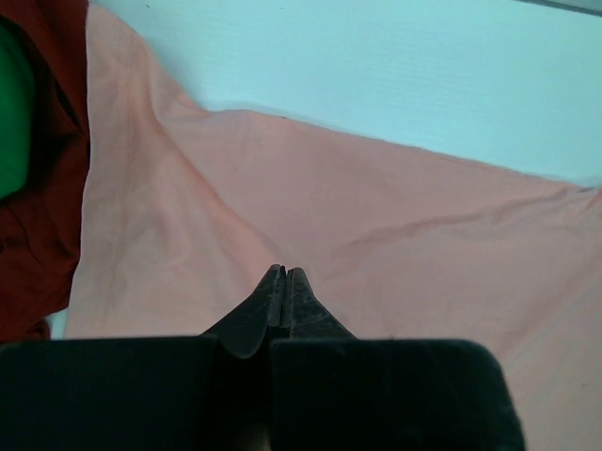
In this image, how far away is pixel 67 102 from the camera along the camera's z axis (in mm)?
198

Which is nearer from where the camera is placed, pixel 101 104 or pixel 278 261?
pixel 101 104

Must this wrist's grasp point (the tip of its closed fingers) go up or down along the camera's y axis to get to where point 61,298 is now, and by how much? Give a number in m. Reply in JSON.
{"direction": "down", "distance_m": 0.029}

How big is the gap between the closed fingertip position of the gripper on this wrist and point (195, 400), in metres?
0.114

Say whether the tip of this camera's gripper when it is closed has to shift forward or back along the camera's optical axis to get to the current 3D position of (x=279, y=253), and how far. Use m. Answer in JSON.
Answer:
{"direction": "forward", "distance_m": 0.121}

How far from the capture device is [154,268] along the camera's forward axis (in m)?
0.263

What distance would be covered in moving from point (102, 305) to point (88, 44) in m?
0.170

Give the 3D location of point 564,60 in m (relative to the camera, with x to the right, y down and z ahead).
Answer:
(0.198, -0.129, 0.276)

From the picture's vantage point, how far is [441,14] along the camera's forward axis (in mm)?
263

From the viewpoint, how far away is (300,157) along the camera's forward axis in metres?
0.264

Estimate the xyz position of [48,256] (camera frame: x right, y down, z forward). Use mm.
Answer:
(-152, 15, 217)

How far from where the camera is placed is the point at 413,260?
28.2cm

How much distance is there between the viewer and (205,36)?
0.248 meters

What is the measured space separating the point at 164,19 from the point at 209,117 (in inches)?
2.76

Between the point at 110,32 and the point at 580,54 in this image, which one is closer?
the point at 110,32

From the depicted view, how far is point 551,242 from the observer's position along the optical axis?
291 mm

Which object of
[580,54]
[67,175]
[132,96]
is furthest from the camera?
[580,54]

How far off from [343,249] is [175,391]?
0.809ft

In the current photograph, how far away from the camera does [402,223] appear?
0.277 metres

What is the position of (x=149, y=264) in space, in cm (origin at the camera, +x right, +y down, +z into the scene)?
(-11.0, 2.4, 26.2)

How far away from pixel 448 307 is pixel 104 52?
29.2 centimetres

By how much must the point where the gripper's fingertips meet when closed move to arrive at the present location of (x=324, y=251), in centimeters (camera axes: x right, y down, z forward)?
(2.2, -0.1, 12.4)

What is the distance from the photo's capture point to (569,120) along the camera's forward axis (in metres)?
0.281

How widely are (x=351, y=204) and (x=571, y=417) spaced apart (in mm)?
266

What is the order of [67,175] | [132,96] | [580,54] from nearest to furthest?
[67,175], [132,96], [580,54]

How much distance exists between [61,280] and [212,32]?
0.190 meters
